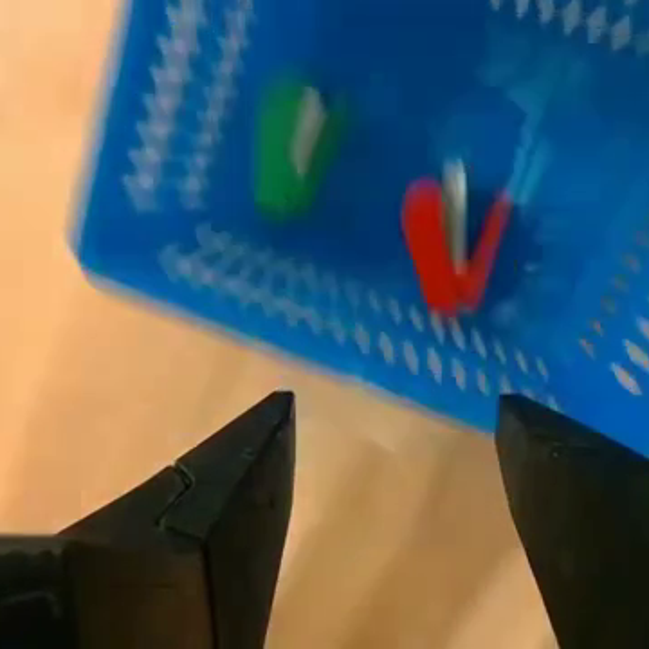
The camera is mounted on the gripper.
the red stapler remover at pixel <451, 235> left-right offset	Right 2 cm.
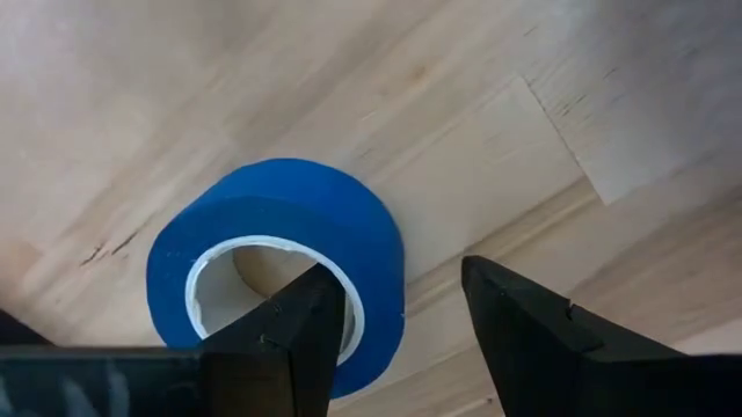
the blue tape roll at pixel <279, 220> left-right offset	Left 3 cm.
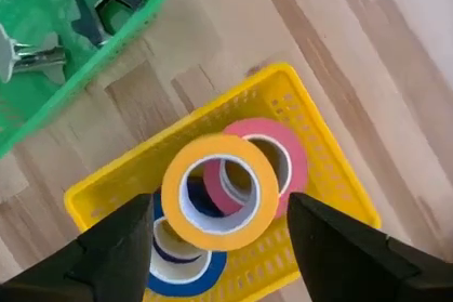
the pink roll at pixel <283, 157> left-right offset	Right 4 cm.
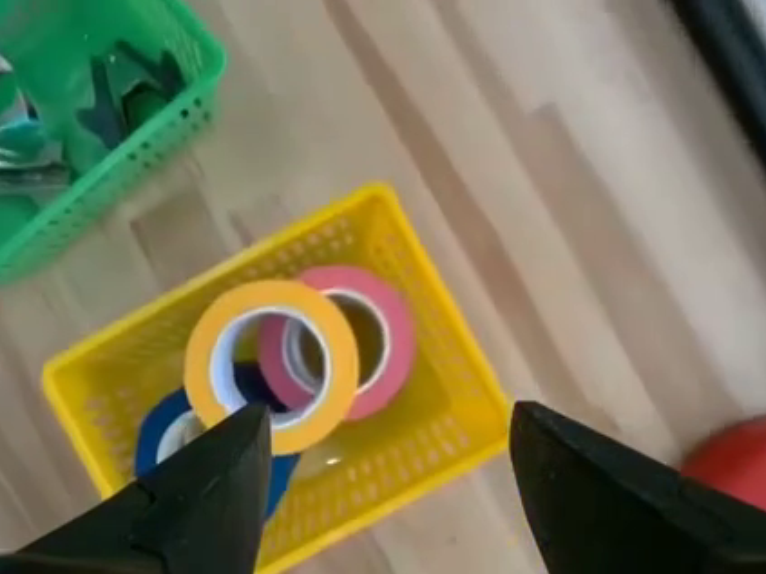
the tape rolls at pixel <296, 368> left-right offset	Left 3 cm.
